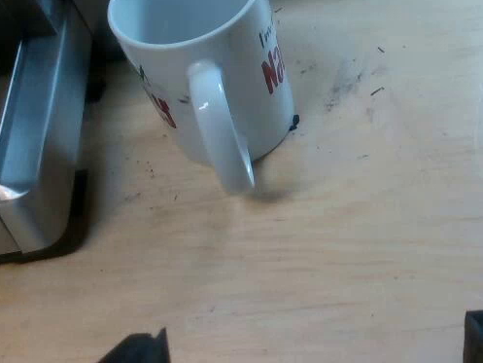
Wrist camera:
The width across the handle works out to 1.7 centimetres.
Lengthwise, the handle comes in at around 6.8 centimetres.
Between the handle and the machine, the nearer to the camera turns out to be the handle.
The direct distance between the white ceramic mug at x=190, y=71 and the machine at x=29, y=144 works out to 10.6 centimetres.
